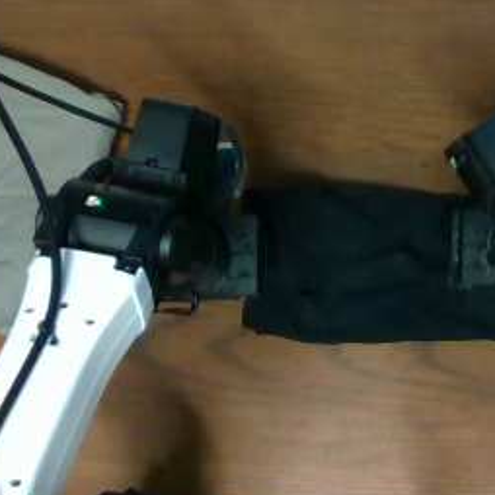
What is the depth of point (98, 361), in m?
0.495
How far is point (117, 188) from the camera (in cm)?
55.1
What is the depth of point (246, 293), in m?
0.697
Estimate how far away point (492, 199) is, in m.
0.672
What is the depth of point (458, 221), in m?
0.785
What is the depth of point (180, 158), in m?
0.599
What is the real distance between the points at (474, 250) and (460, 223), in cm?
3.4
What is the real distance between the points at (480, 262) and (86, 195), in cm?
34.9
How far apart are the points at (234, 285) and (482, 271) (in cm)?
21.0
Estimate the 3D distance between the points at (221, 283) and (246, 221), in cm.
5.3
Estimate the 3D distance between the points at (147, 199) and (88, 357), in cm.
10.6
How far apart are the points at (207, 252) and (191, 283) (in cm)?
2.7
